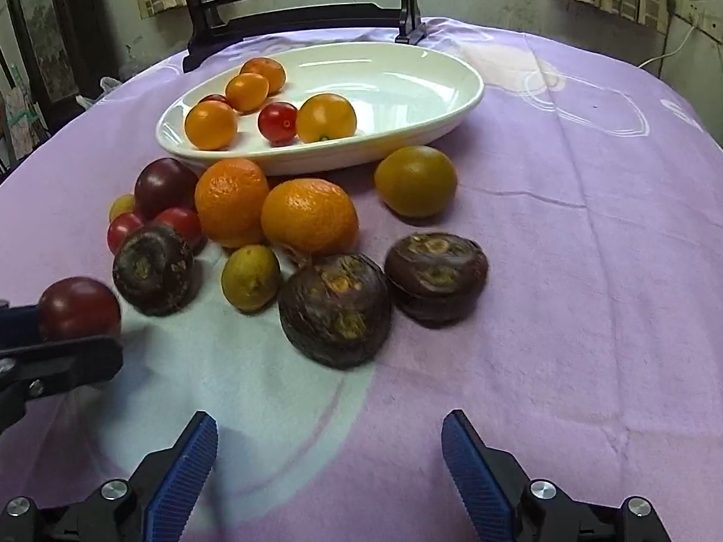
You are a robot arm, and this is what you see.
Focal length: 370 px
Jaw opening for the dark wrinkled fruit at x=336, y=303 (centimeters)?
4.0 centimeters
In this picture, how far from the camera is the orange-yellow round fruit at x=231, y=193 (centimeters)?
15.6 centimeters
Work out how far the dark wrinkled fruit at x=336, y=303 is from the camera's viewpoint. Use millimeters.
127 millimeters
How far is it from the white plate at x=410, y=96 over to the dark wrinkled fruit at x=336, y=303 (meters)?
0.226 meters
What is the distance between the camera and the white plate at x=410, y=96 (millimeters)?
254 millimeters
